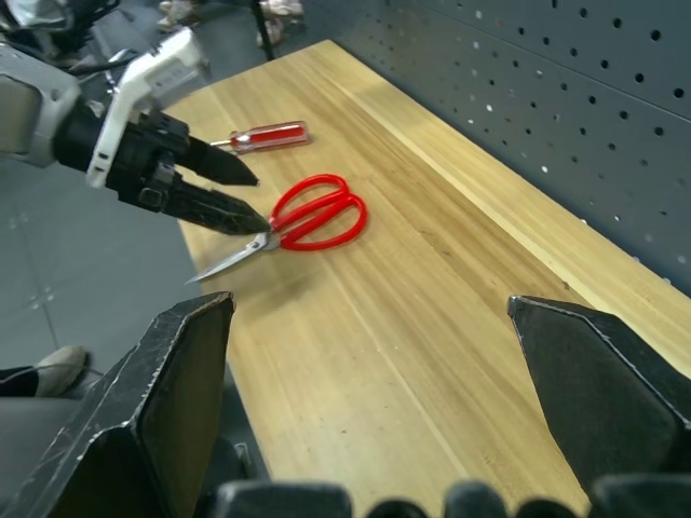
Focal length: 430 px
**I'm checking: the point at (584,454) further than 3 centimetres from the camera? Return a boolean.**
true

